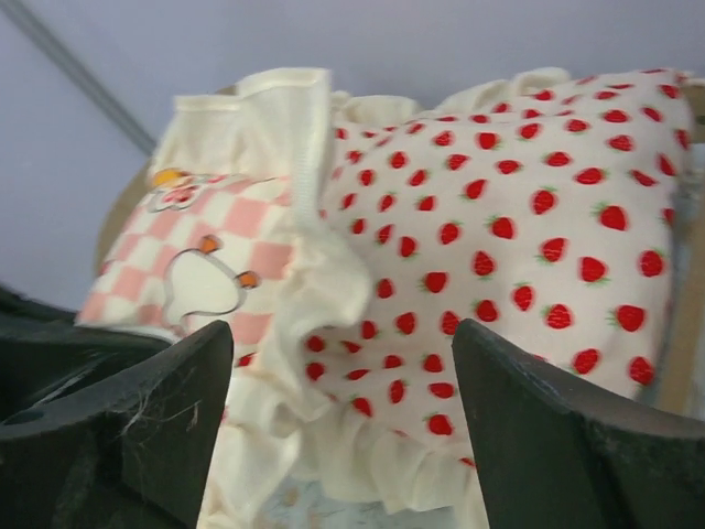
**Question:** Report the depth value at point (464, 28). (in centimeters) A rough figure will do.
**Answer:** The camera is 60 cm from point (464, 28).

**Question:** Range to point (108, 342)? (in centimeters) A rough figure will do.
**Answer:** That's 22 cm.

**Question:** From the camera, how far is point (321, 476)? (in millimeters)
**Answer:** It's roughly 364 mm from the lens.

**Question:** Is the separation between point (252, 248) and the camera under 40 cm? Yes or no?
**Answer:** yes

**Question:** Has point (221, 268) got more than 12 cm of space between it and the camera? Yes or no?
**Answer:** yes

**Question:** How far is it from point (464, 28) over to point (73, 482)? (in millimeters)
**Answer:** It's about 653 mm.

